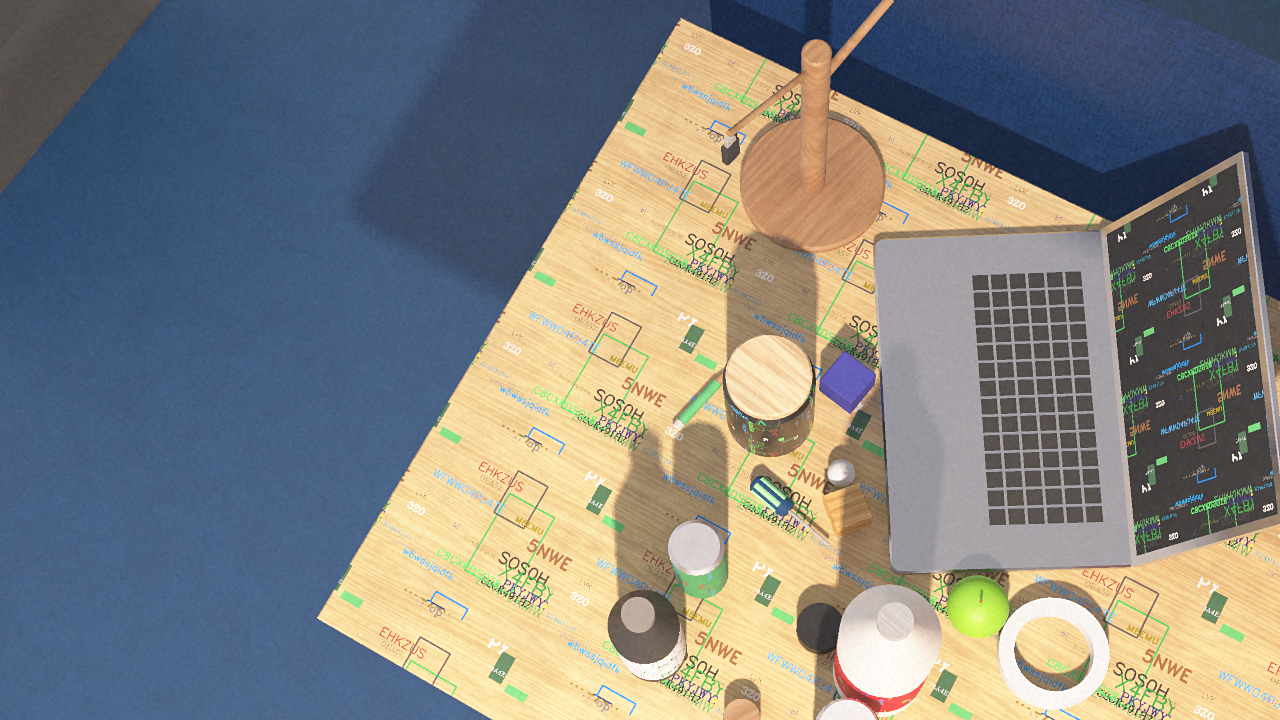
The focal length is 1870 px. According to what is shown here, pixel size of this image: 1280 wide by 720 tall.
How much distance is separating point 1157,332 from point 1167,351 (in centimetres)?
2.6

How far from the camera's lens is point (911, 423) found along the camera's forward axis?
188.9 cm

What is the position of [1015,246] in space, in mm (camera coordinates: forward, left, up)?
(1936, -389, 118)

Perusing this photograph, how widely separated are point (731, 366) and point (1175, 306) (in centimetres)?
43.7

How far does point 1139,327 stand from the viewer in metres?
1.857

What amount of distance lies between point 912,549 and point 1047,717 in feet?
0.675

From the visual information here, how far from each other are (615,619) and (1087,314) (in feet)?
1.953

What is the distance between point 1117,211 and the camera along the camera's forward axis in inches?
82.87

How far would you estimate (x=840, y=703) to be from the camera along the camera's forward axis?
1677mm

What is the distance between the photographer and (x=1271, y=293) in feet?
6.848

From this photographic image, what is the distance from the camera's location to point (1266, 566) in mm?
1832

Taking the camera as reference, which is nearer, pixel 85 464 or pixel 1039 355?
pixel 1039 355

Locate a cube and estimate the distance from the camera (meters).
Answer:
[847, 382], 1.877 meters

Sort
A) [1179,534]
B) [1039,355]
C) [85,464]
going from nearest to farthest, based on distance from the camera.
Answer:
[1179,534] → [1039,355] → [85,464]

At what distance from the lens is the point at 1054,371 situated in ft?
6.213

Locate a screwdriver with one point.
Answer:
[777, 501]

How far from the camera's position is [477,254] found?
2996 mm

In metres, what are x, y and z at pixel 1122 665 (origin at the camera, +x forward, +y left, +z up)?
(1.814, -0.469, -0.297)

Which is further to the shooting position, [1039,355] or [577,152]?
[577,152]
